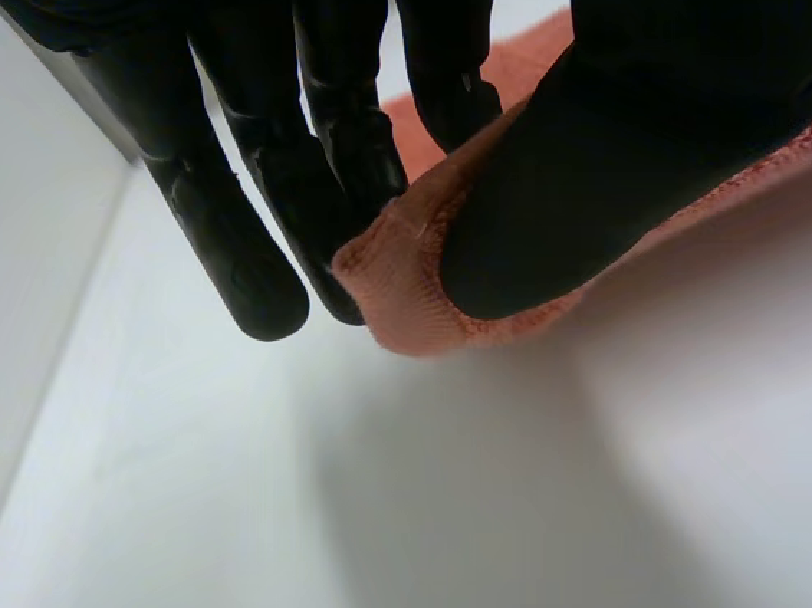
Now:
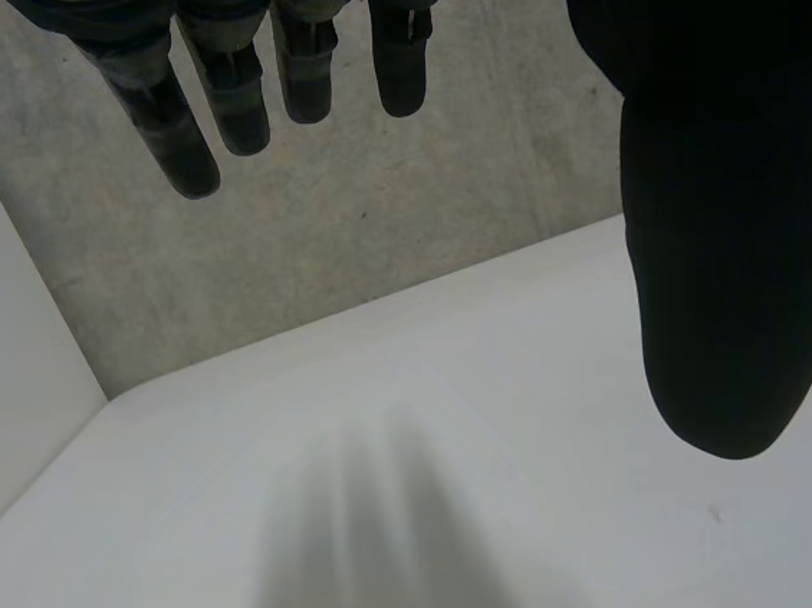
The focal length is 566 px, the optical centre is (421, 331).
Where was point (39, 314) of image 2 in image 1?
[46, 89]
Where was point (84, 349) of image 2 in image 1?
[98, 124]
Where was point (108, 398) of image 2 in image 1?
[135, 171]
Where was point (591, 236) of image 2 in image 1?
out of view
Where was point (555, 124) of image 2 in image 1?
out of view
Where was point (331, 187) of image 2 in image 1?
out of view
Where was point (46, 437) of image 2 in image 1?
[102, 206]
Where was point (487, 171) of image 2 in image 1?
out of view
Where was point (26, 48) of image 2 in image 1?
out of view
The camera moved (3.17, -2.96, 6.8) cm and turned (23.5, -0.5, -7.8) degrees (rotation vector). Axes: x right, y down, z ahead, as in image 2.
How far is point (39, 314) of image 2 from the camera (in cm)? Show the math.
Same point in image 1: (46, 89)
Lens distortion: small
With the camera's turn undone = (46, 89) rotated by (-23.5, 0.5, 7.8) degrees = (106, 292)
Parallax in x = 106 - 39 = 67 px
Pixels from centre = 106 - 421 = -315 px
Depth = (focal length * move right - pixels from centre * move ahead) / parallax = (566 * 3.17 - (-315) * 6.8) / 67 = (1794.22 - (-2142)) / 67 = 3936.22 / 67 = 58.7 cm
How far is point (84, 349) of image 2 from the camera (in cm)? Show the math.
Same point in image 1: (98, 124)
Lens distortion: small
With the camera's turn undone = (98, 124) rotated by (-23.5, 0.5, 7.8) degrees = (141, 327)
Parallax in x = 141 - 84 = 57 px
Pixels from centre = 141 - 421 = -280 px
Depth = (focal length * move right - pixels from centre * move ahead) / parallax = (566 * 3.17 - (-280) * 6.8) / 57 = (1794.22 - (-1904)) / 57 = 3698.22 / 57 = 64.9 cm
